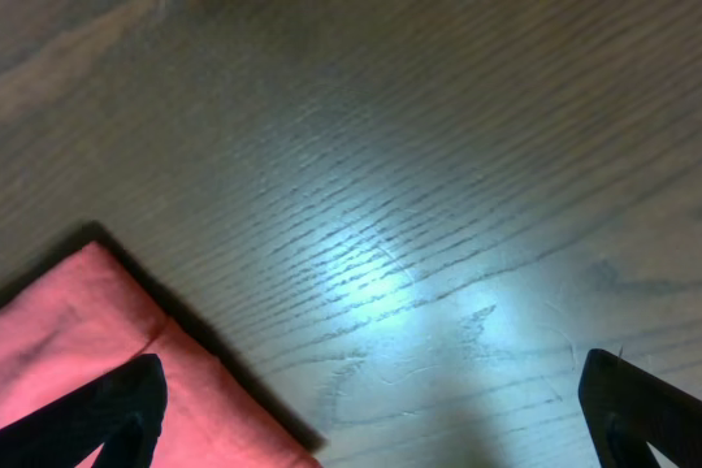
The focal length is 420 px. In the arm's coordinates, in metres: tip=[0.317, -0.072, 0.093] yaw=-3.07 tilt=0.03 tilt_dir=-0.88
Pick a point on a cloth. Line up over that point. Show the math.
Cloth: pixel (82, 323)
Going straight down, the gripper lands at: (374, 217)
Gap right in the picture ≈ -0.151 m
Gap up in the picture ≈ -0.058 m
Picture right, in the arm's axes = (cos(yaw), sin(yaw)) = (cos(-3.07), sin(-3.07)) = (-0.997, -0.072)
Picture up, in the arm's axes = (-sin(yaw), cos(yaw)) = (0.072, -0.997)
Move = gap right · picture right + gap up · picture up = -0.151 · (-0.997, -0.072) + (-0.058) · (0.072, -0.997) = (0.146, 0.069) m
Goal = tip + move = (0.317, -0.072) + (0.146, 0.069) = (0.463, -0.003) m
Distance to move = √(0.146² + 0.069²) = 0.161 m
Already lined up (within 0.02 m)? 0.161 ≥ 0.02, so no
